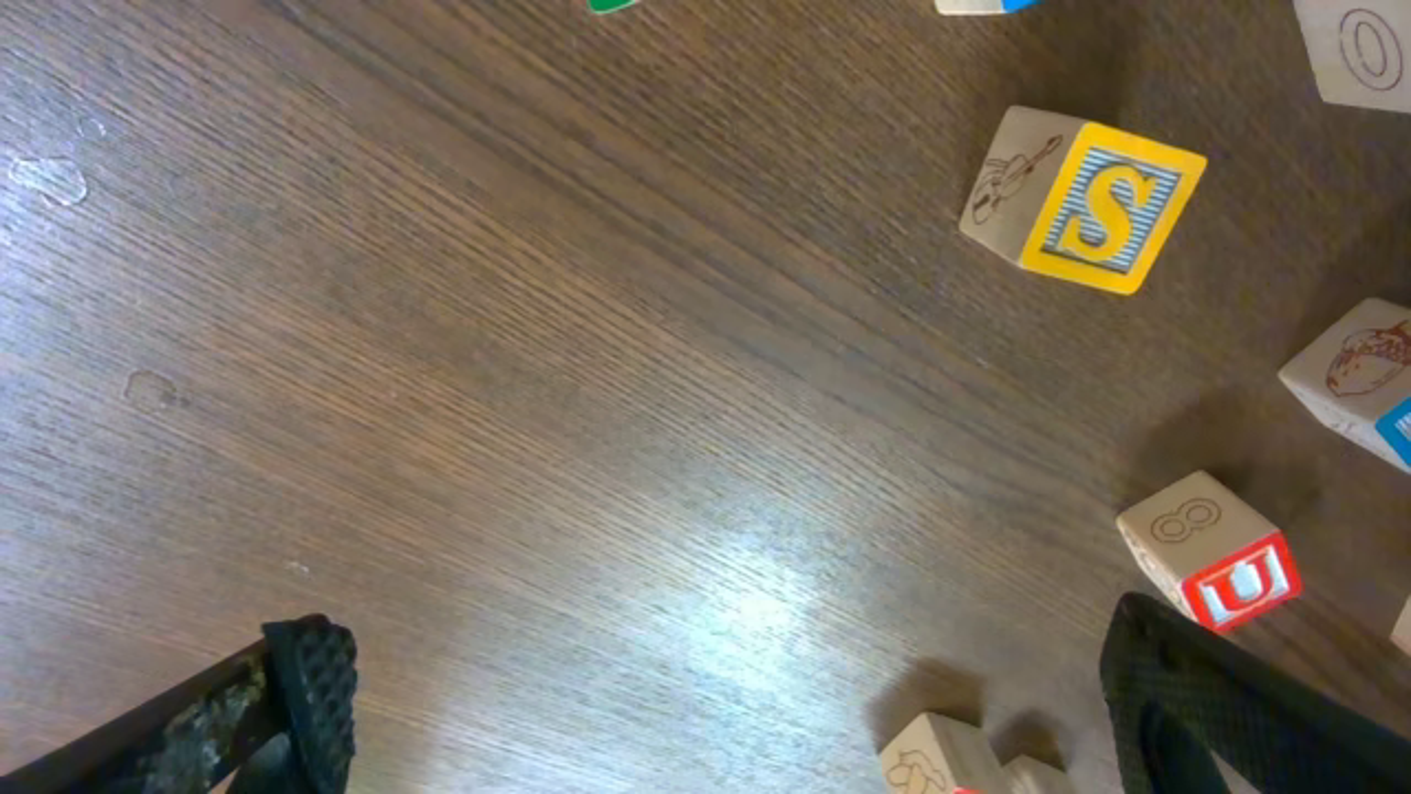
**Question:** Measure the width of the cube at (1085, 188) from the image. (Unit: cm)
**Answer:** That'd be about 4.1 centimeters.

